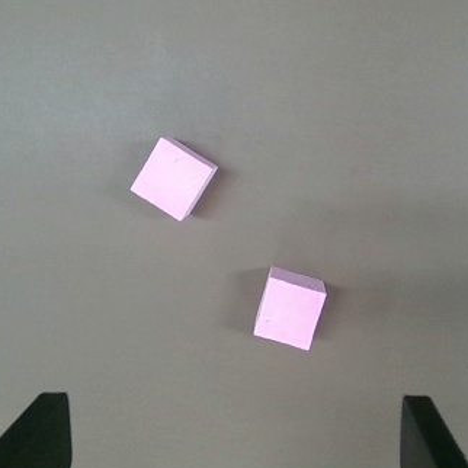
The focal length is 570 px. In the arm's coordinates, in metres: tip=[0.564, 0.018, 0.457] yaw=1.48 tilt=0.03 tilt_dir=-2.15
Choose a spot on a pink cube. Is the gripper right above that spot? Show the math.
Pink cube: at (173, 179)
Spot straight below the gripper: (272, 240)
Offset right in the image ≈ -0.097 m
Offset up in the image ≈ 0.070 m
Image right, in the arm's axes = (cos(yaw), sin(yaw)) = (cos(1.48), sin(1.48)) = (0.091, 0.996)
Image up, in the arm's axes = (-sin(yaw), cos(yaw)) = (-0.996, 0.091)
Move = offset right · image right + offset up · image up = -0.097 · (0.091, 0.996) + 0.070 · (-0.996, 0.091) = (-0.079, -0.090) m
New position = tip + move = (0.564, 0.018) + (-0.079, -0.090) = (0.485, -0.072) m
Distance to move = √((-0.079)² + (-0.090)²) = 0.120 m
Lined up (within 0.02 m)? 0.120 ≥ 0.02, so no
